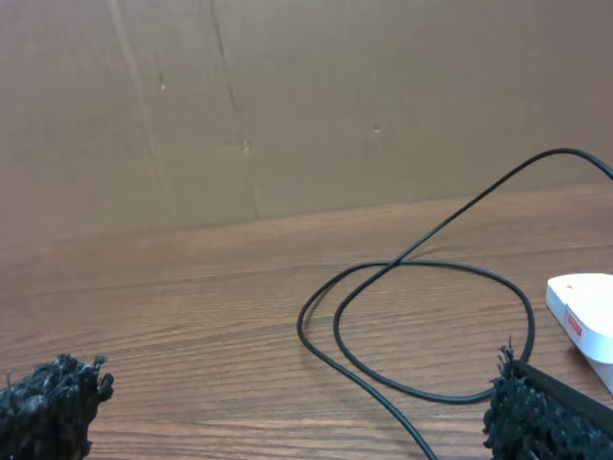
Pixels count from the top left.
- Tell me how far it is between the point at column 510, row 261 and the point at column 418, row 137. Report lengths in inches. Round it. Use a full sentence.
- The Euclidean distance from the point at column 510, row 261 to the point at column 418, row 137 measures 9 inches.
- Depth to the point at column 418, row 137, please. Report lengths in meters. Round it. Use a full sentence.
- Seen from the camera, the point at column 418, row 137 lies at a depth of 0.57 meters.
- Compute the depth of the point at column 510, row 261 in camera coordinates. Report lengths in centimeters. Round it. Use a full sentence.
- Relative to the camera, the point at column 510, row 261 sits at a depth of 44 centimeters.
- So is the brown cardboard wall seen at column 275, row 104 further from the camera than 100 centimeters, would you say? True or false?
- False
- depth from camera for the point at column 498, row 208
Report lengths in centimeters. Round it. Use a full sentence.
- The distance from the camera to the point at column 498, row 208 is 55 centimeters.
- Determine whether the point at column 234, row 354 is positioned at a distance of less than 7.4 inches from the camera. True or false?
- False
